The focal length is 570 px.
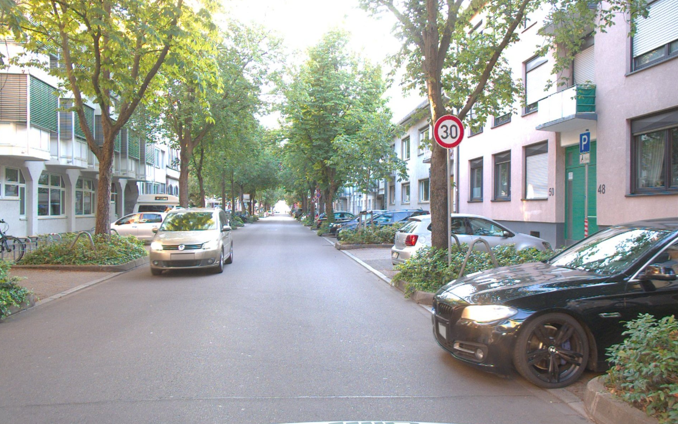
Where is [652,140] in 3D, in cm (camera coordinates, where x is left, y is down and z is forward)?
(-824, -179, 1500)

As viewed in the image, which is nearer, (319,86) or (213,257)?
(213,257)

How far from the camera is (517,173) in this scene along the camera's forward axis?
2222 cm

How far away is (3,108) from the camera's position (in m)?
21.7

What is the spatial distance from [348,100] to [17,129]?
880 inches

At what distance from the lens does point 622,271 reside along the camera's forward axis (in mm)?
5413

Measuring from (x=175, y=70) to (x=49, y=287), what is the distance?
6376 millimetres

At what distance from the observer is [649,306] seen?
16.4ft

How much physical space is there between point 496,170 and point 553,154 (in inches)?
218

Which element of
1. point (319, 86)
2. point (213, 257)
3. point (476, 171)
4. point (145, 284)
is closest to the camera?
point (145, 284)

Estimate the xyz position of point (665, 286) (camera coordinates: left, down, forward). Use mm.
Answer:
(-2947, 642, 5163)

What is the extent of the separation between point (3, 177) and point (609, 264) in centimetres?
2358

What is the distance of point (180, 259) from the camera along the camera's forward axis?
1427cm

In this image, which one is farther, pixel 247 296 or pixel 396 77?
pixel 396 77

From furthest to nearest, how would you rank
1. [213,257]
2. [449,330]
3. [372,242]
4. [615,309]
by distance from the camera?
[372,242] → [213,257] → [449,330] → [615,309]

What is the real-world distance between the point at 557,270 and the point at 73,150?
25.6 metres

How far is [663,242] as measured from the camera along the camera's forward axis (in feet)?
17.8

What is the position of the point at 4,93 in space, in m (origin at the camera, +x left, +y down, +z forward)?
(12.56, -4.24, 21.60)

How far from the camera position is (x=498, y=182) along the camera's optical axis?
24.8 m

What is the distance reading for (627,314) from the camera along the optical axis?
16.9ft

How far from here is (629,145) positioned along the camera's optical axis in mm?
15034

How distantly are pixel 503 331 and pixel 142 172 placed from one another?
3891 centimetres

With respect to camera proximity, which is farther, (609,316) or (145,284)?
(145,284)
